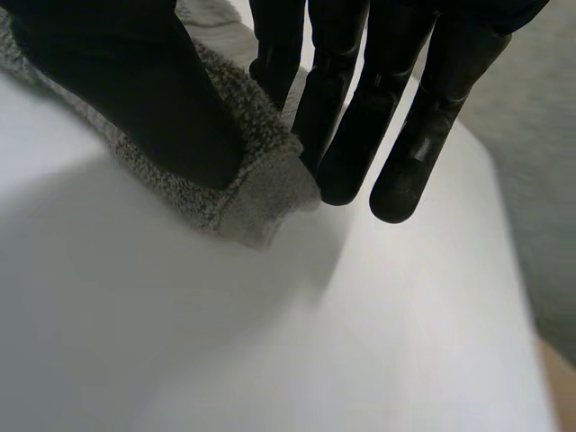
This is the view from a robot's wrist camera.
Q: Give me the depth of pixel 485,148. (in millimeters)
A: About 591 mm
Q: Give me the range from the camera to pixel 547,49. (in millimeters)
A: About 502 mm
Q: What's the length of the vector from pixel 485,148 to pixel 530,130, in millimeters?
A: About 67 mm
